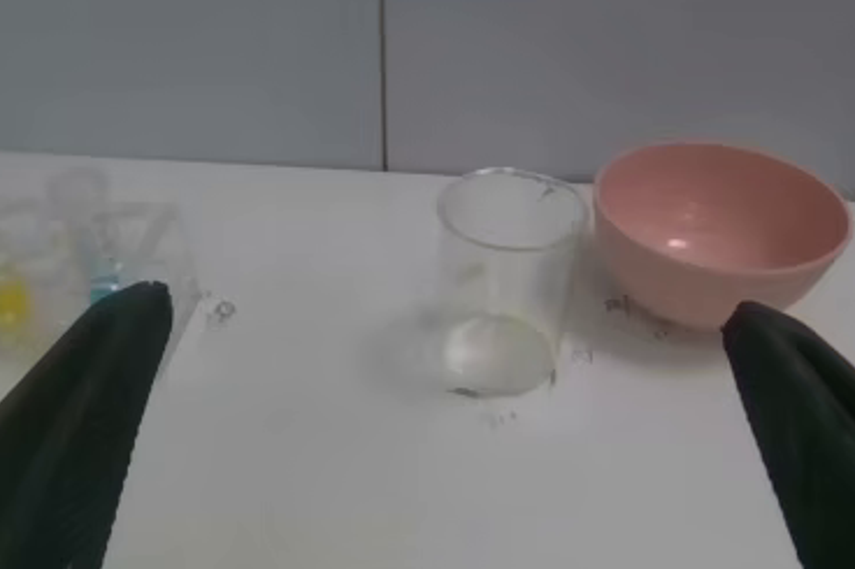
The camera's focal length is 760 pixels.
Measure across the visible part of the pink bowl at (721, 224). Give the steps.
Actual span ≈ 14.2 cm
Edge pixels: (595, 236), (849, 236)
Span in the image = 849 - 595 = 254 px
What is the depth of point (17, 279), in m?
0.46
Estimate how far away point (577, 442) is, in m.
0.41
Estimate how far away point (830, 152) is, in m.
0.56
